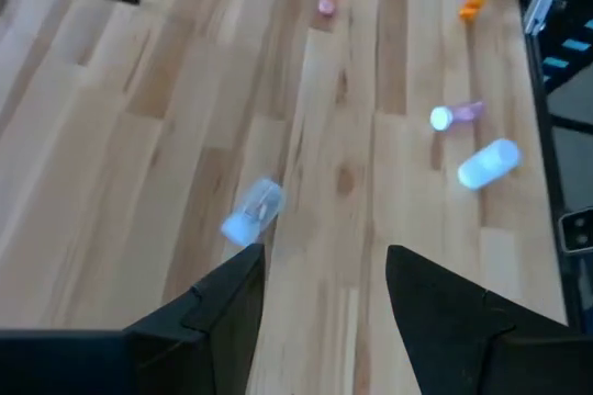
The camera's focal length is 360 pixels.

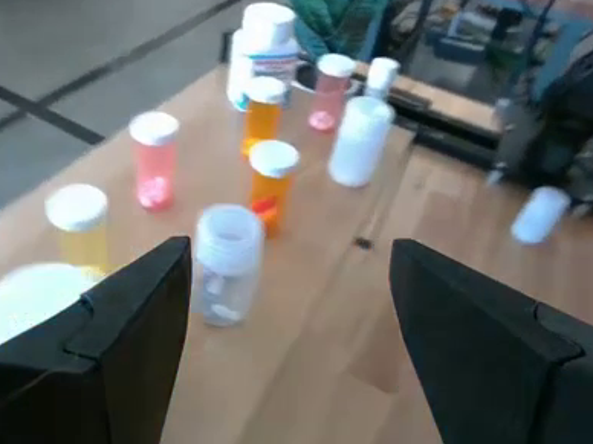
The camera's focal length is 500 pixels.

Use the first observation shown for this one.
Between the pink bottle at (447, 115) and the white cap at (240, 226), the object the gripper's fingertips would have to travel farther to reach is the pink bottle.
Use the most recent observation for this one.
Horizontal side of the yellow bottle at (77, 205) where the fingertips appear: right
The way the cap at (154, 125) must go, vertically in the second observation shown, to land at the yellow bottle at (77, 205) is down.
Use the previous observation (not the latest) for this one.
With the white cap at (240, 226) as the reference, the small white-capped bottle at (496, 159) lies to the right in the picture.
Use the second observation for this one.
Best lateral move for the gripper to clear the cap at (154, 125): right.
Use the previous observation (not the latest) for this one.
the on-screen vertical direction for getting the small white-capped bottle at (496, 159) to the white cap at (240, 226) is down
